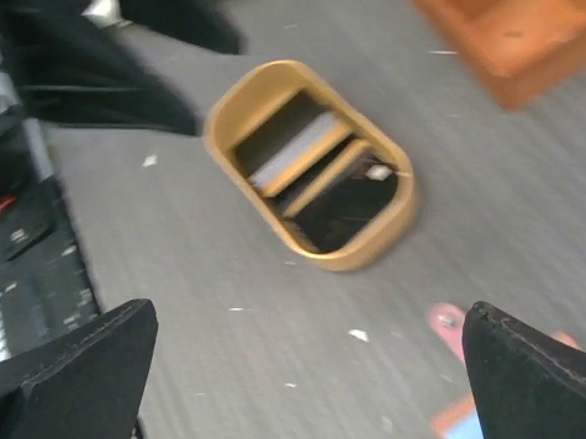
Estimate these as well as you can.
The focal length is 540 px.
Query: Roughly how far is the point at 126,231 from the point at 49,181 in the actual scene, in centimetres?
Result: 12.9 cm
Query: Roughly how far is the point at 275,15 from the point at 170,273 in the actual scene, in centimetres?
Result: 27.1 cm
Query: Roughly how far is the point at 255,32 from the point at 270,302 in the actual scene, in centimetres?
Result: 27.7 cm
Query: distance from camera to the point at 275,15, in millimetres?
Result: 536 mm
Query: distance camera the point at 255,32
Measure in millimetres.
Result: 538 mm
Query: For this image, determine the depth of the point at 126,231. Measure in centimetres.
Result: 51.3 cm
